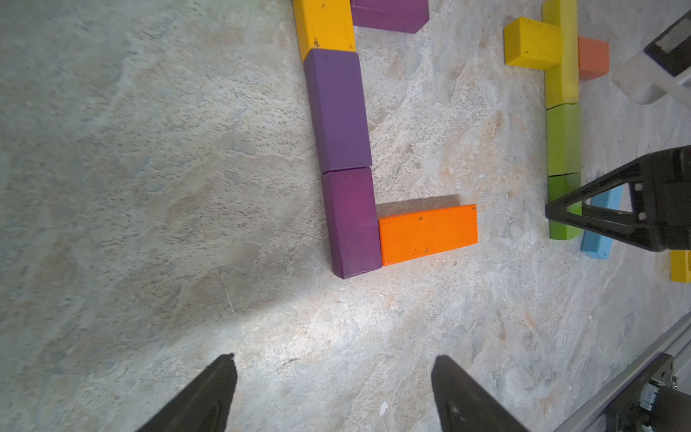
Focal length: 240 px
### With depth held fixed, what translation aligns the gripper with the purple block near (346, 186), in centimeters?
right 1 cm and up 5 cm

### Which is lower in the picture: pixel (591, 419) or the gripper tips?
pixel (591, 419)

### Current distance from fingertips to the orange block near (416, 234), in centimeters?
about 9 cm

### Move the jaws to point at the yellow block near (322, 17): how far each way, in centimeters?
left 1 cm and up 12 cm

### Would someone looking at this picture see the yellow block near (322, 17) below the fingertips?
no

